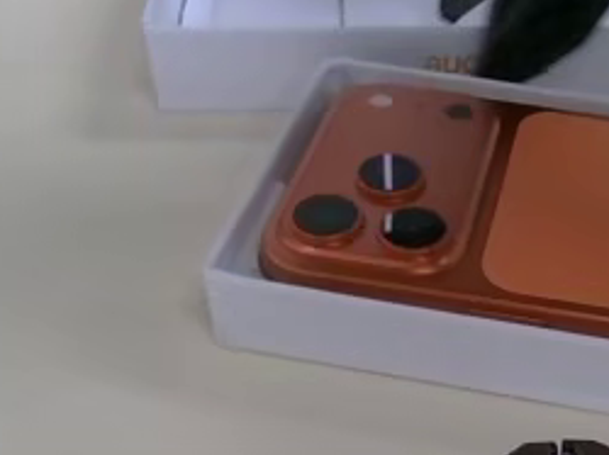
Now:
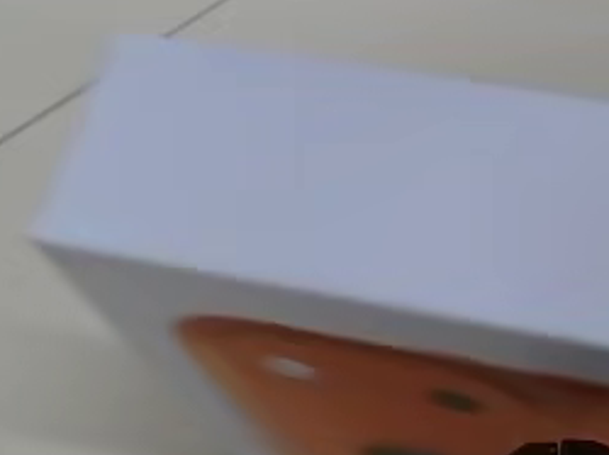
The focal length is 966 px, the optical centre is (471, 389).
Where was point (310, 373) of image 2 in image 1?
moved
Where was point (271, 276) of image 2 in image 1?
moved
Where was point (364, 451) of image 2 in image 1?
moved
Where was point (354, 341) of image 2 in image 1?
moved
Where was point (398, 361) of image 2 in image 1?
moved
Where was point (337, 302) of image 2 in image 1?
moved
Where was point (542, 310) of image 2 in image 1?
moved
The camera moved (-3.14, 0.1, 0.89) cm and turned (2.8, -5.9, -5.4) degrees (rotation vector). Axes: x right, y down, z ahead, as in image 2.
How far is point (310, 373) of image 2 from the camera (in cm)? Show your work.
Same point in image 1: it moved, so can't triangulate
Depth by eye ≈ 12.0 cm
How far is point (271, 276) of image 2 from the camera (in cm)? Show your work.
Same point in image 1: it moved, so can't triangulate
Depth by eye ≈ 10.1 cm
